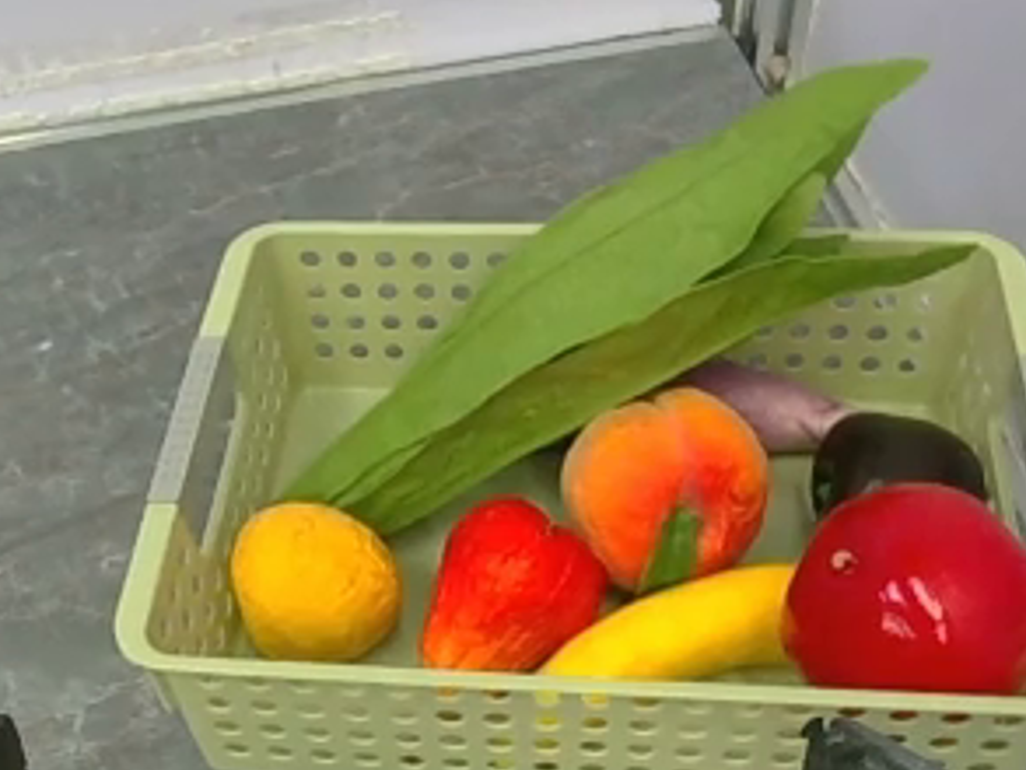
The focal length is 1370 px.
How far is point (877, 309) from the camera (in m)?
0.525
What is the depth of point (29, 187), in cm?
70.2
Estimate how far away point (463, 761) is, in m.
0.448
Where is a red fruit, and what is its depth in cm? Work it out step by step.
Location: (919, 593)
Opposite edges: (913, 691), (924, 485)
Apparent size = sqrt((924 - 913)^2 + (691 - 485)^2) = 206 px
True size ≈ 6.3 cm
Depth = focal length * true size / apparent size = 1370 * 6.3 / 206 = 41.9 cm
